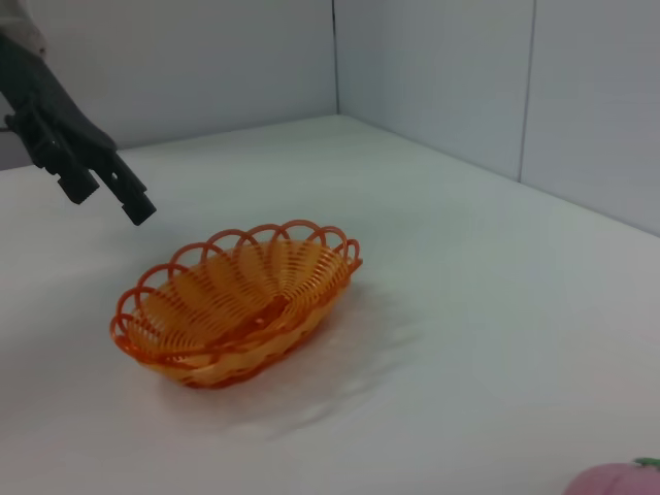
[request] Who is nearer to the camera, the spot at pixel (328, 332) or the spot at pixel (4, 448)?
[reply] spot at pixel (4, 448)
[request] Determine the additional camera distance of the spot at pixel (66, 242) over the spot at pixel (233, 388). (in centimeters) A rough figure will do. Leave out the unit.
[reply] 20
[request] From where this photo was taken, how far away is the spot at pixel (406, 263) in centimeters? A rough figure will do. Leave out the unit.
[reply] 48
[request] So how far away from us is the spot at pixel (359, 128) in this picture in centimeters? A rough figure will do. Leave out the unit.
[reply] 86
